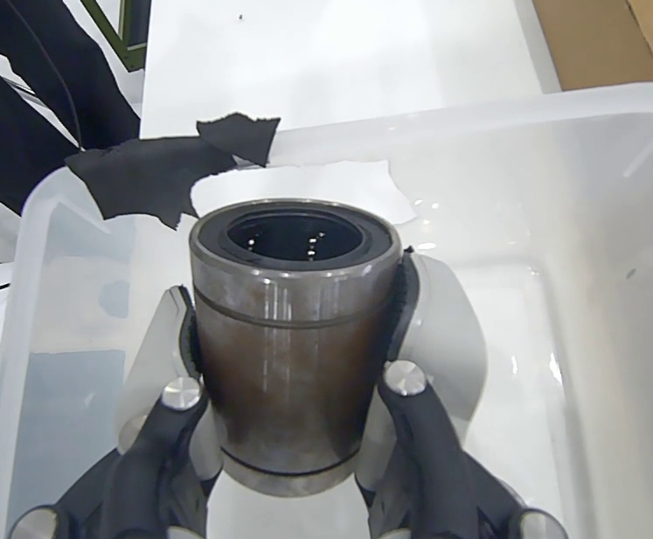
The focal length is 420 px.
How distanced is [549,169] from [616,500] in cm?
12.7

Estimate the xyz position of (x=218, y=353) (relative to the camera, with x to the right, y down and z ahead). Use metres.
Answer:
(-0.026, 0.020, 0.096)

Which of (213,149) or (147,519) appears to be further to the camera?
(213,149)

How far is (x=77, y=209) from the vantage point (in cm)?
13.2

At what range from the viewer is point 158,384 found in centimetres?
9.0

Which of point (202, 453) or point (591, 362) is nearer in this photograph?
point (202, 453)

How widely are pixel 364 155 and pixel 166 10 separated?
0.260 meters

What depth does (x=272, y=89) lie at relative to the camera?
24.8 centimetres

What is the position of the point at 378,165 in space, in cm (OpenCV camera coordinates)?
(1.4, -3.0, 12.0)

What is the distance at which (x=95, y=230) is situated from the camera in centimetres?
14.1

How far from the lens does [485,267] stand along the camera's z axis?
0.622ft

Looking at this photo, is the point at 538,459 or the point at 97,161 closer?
the point at 97,161

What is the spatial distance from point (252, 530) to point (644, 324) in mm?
169

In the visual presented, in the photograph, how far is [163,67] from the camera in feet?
0.882

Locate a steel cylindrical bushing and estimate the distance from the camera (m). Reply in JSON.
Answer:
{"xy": [285, 358], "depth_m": 0.091}

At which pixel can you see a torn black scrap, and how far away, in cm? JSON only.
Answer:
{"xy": [173, 170], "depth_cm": 12.0}

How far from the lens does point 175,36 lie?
0.910 ft

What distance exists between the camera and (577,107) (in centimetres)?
10.4

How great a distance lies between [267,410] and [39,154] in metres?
0.701
